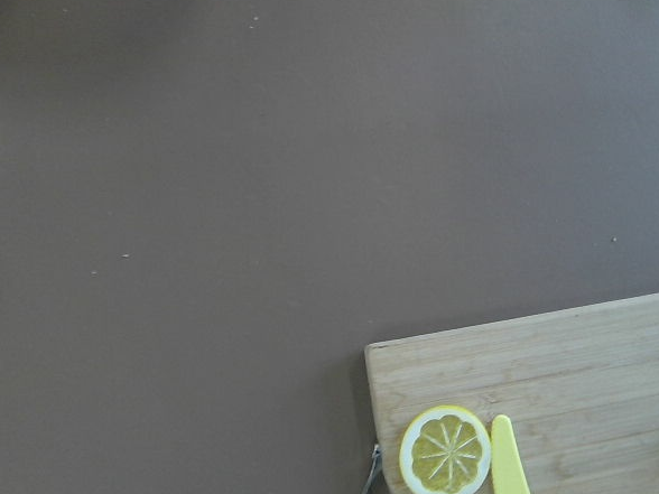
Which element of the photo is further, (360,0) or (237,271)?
(360,0)

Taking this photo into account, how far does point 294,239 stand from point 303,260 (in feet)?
0.051

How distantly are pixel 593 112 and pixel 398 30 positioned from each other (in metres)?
0.156

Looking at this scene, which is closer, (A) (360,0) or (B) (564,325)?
(B) (564,325)

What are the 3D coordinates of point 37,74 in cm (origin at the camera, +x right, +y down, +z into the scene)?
(-19.4, -11.5, 35.2)

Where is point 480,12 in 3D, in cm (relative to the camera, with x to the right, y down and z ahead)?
(11.1, -17.2, 38.4)

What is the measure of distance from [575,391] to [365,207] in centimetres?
18.4

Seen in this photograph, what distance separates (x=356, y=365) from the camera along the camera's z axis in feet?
1.129

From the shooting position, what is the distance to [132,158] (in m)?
0.350

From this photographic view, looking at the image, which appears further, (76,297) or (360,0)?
(360,0)

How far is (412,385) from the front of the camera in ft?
1.080

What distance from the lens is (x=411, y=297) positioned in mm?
353

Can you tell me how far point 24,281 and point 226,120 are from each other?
166 millimetres

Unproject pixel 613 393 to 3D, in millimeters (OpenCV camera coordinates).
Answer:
(188, 97, 339)

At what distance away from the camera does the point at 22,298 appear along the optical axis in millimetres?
333

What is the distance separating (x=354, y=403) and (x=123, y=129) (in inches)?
9.36

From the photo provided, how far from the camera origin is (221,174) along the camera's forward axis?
1.158 ft

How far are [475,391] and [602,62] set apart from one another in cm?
26.2

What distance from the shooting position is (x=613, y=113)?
382mm

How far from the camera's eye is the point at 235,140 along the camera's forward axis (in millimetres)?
357

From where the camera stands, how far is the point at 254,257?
0.348 meters
